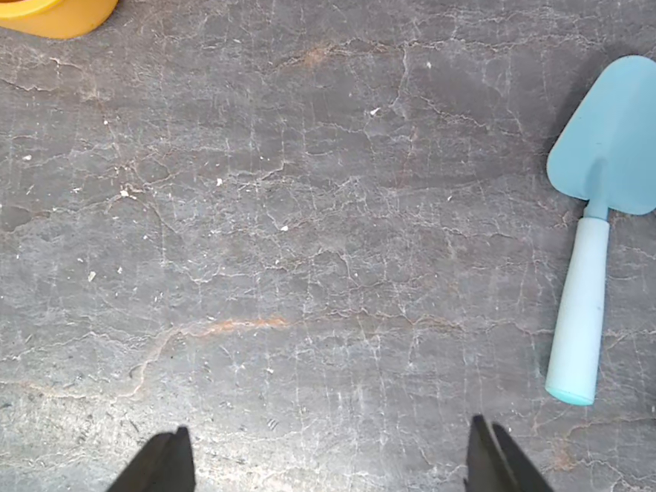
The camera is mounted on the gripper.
* **pixel (37, 384) z-depth:** 331 mm
* **distance from camera to the blue shovel at (607, 145):** 316 mm
* **pixel (113, 386) depth (from camera):** 330 mm
* **pixel (435, 490) depth:** 325 mm
* **pixel (617, 459) camera depth:** 324 mm
